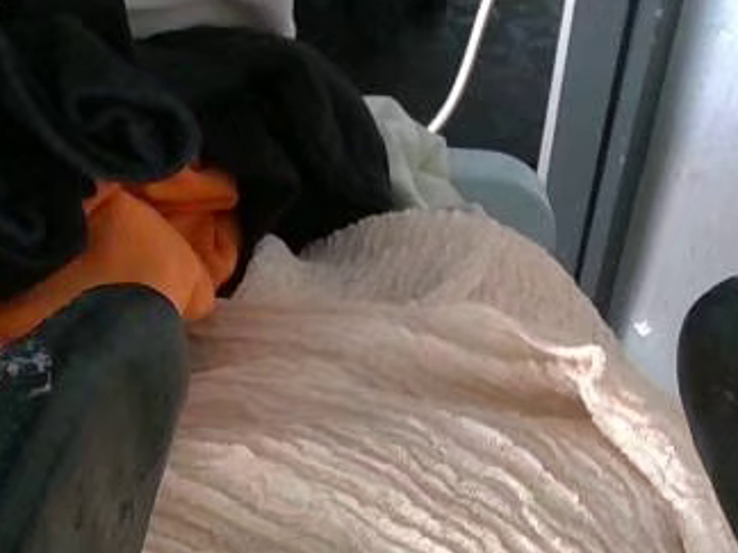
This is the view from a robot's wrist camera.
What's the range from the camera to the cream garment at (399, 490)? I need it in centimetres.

14.9 cm

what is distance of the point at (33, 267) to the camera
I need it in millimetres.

149 mm

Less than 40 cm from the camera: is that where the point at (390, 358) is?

Yes

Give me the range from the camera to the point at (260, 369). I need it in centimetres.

17.8 cm

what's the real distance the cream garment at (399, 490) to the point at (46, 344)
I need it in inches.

3.3 in

